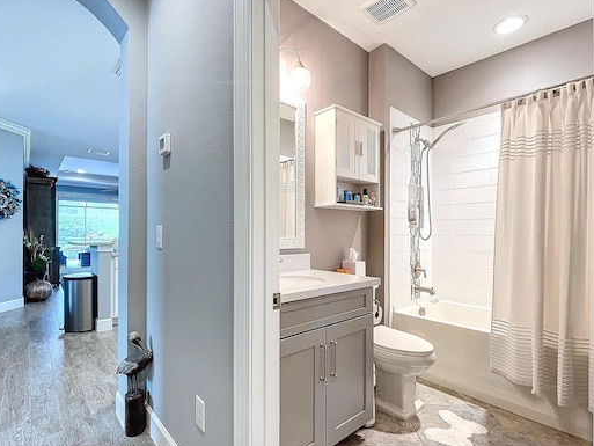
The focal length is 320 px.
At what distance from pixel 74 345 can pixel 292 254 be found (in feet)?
8.47

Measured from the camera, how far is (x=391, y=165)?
281cm

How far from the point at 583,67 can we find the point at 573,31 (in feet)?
0.95

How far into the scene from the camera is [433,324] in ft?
8.22

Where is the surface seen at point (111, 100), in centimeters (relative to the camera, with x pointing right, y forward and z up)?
(-223, 377, 147)

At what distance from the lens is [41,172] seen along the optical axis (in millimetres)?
6023

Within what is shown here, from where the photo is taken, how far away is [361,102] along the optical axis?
9.10 ft

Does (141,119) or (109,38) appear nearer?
(141,119)

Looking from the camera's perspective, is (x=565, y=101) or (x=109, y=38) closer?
(x=565, y=101)

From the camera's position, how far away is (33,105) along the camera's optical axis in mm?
3894

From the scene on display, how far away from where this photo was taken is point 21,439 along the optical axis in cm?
167

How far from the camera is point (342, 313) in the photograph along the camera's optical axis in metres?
1.67

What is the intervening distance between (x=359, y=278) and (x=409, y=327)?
3.54 ft

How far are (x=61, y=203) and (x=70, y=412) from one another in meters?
8.92

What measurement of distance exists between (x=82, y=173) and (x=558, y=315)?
354 inches

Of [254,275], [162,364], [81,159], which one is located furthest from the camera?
[81,159]

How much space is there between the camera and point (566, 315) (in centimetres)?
194

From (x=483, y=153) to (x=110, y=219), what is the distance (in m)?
10.4

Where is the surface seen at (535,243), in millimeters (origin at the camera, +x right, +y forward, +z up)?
(1512, 2120, -135)

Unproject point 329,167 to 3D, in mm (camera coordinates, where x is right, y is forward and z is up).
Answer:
(224, 2295, 391)

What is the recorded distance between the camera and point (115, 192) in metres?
9.47

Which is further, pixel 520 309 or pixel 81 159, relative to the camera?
pixel 81 159

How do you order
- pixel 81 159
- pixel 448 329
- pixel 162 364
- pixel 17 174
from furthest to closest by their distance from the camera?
pixel 81 159 > pixel 17 174 > pixel 448 329 > pixel 162 364
